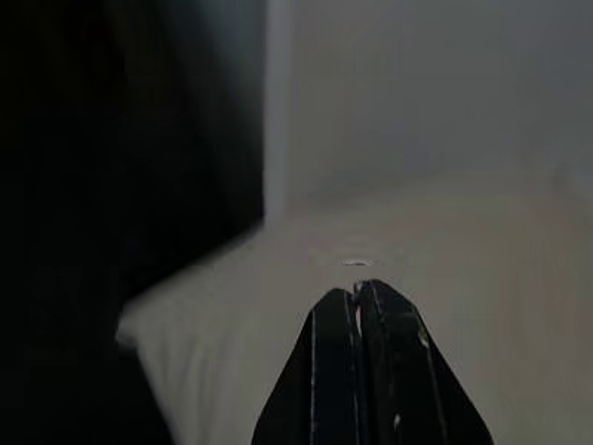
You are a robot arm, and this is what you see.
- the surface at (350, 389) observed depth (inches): 3.0
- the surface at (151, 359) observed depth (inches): 17.7
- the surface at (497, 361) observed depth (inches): 12.9
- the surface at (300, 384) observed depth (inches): 3.1
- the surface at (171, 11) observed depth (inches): 33.7
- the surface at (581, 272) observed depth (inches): 15.2
